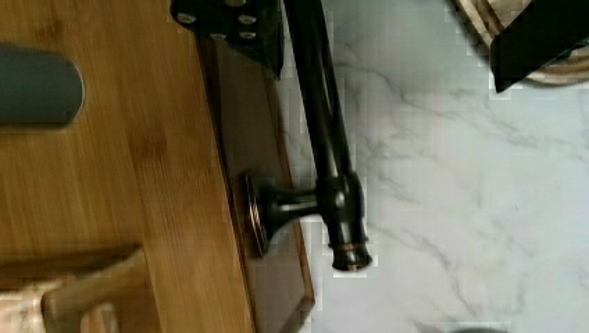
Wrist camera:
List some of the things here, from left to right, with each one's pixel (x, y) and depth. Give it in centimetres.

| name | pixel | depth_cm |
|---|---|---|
| dark gray cylinder | [36, 86] | 20.9 |
| wooden drawer | [160, 143] | 22.3 |

